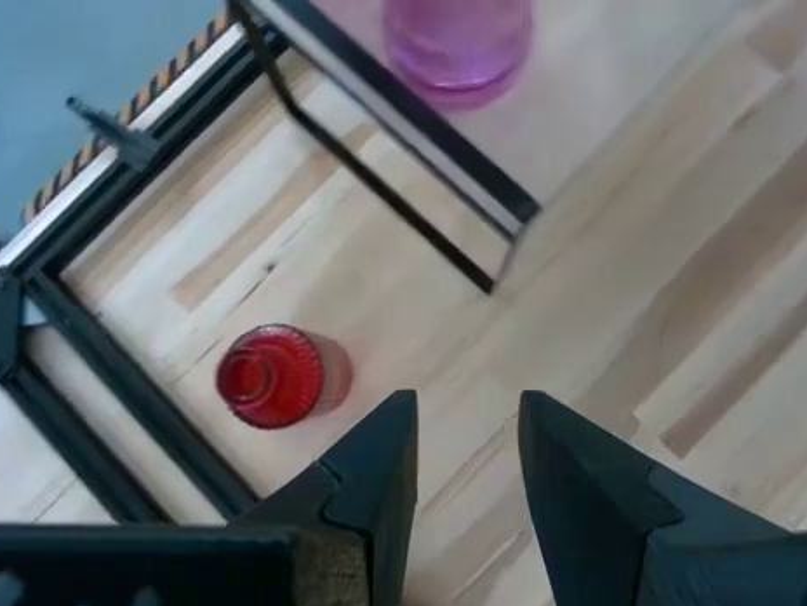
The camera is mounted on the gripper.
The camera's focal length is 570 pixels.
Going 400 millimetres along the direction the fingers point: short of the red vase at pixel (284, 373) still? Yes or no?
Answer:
no
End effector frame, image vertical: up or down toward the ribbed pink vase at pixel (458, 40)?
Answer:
up
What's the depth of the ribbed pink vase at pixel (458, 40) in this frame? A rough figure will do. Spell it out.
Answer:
two hundred twelve millimetres
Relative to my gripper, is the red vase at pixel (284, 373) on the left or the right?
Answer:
left
